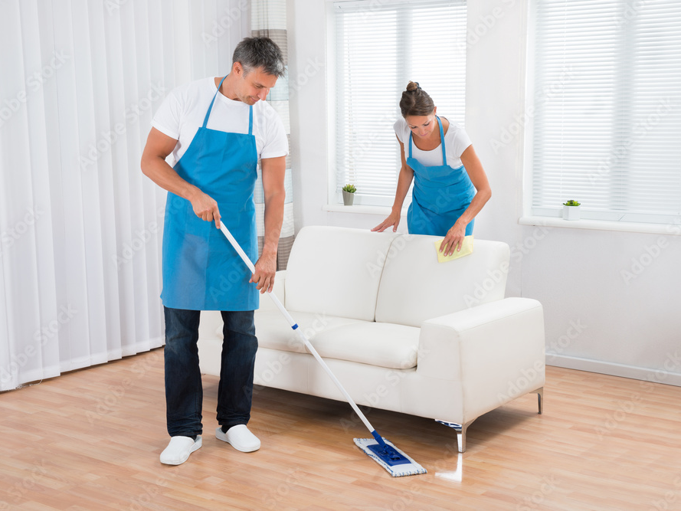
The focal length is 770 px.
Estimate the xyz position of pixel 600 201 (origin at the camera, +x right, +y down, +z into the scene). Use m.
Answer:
(1.28, -0.26, 3.83)

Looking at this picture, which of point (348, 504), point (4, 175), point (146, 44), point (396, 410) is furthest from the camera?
point (146, 44)

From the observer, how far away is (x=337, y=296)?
344 centimetres

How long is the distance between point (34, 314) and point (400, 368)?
1.88 m

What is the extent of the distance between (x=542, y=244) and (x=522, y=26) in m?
1.08

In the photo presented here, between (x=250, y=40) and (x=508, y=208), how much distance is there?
190cm

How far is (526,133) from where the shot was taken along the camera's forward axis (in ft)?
12.8

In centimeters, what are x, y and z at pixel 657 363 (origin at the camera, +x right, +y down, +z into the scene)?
(148, 50, 363)

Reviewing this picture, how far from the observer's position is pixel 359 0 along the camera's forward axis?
175 inches

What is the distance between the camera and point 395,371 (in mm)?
2837

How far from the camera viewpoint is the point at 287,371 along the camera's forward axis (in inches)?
124

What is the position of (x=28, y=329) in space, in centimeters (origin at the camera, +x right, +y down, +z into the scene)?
(-149, 35, 365)

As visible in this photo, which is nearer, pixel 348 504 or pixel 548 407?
pixel 348 504

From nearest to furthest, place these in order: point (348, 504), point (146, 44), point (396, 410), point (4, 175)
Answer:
point (348, 504)
point (396, 410)
point (4, 175)
point (146, 44)

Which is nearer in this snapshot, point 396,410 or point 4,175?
point 396,410

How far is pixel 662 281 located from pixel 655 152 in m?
0.60

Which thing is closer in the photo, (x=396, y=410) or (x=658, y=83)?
(x=396, y=410)

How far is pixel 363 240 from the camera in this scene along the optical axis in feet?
11.4

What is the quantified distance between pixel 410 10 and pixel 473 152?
149 centimetres

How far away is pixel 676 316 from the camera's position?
3567 mm

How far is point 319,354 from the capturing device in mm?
3028

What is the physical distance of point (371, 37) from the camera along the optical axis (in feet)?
14.8

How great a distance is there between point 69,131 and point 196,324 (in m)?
1.52
